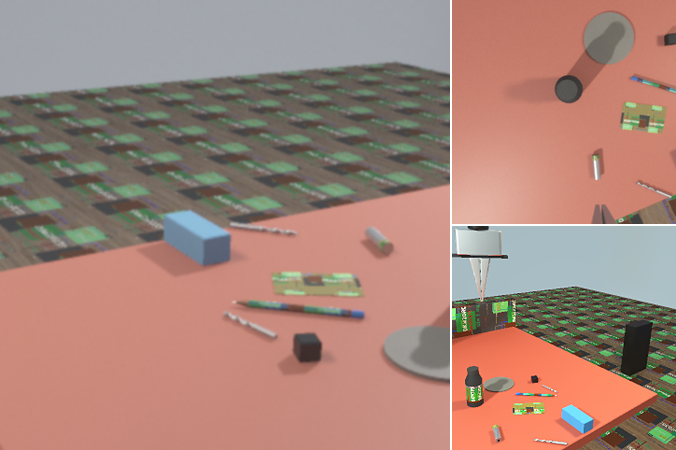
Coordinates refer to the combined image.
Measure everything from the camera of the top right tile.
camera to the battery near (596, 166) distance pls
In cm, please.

41.6 cm

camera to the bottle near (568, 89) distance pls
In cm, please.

30.7 cm

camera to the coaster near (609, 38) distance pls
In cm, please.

39.0 cm

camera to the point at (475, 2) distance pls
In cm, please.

40.8 cm

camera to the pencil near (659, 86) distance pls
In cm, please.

39.0 cm

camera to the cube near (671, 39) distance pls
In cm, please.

36.6 cm

